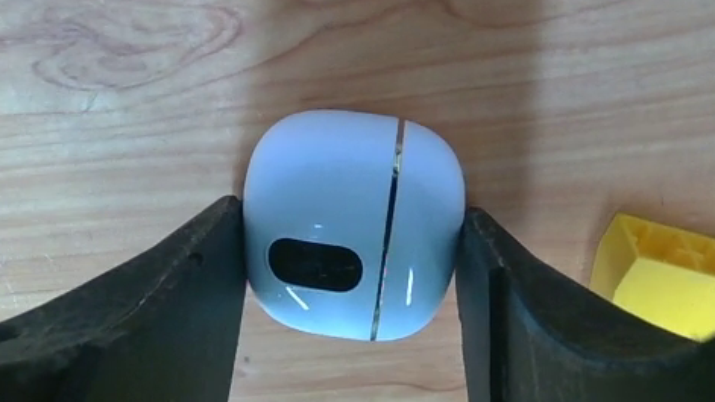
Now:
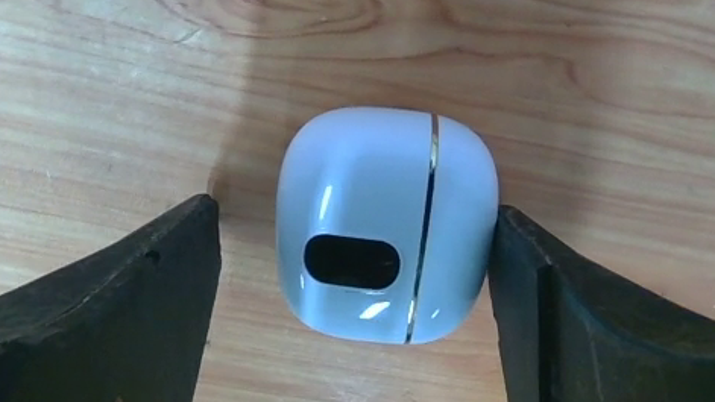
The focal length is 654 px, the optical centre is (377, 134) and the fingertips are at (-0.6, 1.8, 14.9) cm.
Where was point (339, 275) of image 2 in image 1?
[305, 278]
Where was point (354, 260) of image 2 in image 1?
[317, 264]
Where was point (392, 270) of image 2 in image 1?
[355, 274]
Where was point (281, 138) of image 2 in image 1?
[222, 163]
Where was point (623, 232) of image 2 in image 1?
[585, 147]
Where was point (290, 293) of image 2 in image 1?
[264, 301]
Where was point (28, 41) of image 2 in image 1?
out of view
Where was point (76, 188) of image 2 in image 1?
[74, 261]
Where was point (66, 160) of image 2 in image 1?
[54, 240]
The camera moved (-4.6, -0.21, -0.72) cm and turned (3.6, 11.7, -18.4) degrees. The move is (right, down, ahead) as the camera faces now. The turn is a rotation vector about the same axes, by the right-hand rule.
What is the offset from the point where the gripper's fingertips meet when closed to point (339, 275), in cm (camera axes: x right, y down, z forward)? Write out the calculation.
Match in image 1: (305, 278)
Lens distortion: small
Corrected for the turn = (305, 278) rotated by (-3.6, -11.7, 18.4) degrees = (112, 275)
Disparity in x = 112 - 339 = -227 px
Pixels from centre = 112 - 377 = -265 px
Depth = (focal length × move right - pixels from centre × move ahead) / disparity = (654 × (-4.6) - (-265) × (-0.72)) / (-227) = (-3008.4 - 190.8) / (-227) = -3199.2 / (-227) = 14.1 cm
Right of the camera = (x - centre x) × depth / focal length = (339 - 377) × 14.1 / 654 = -0.8 cm
Down from the camera = (y - centre y) × depth / focal length = (275 - 134) × 14.1 / 654 = 3.0 cm
From the fingertips = (right, down, depth) - fingertips = (-0.8, 3.0, 14.1) - (-0.6, 1.8, 14.9) = (-0.2, 1.2, -0.8) cm
Between the fingers? yes
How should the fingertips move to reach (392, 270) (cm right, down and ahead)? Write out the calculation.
Match in image 1: (355, 274)
Lens distortion: small
Corrected for the turn = (355, 274) rotated by (-3.6, -11.7, 18.4) degrees = (167, 286)
Disparity in x = 167 - 392 = -225 px
Pixels from centre = 167 - 377 = -210 px
Depth = (focal length × move right - pixels from centre × move ahead) / disparity = (654 × (-4.6) - (-210) × (-0.72)) / (-225) = (-3008.4 - 151.2) / (-225) = -3159.6 / (-225) = 14.0 cm
Right of the camera = (x - centre x) × depth / focal length = (392 - 377) × 14.0 / 654 = 0.3 cm
Down from the camera = (y - centre y) × depth / focal length = (270 - 134) × 14.0 / 654 = 2.9 cm
From the fingertips = (right, down, depth) - fingertips = (0.3, 2.9, 14.0) - (-0.6, 1.8, 14.9) = (0.9, 1.1, -0.9) cm
Between the fingers? yes
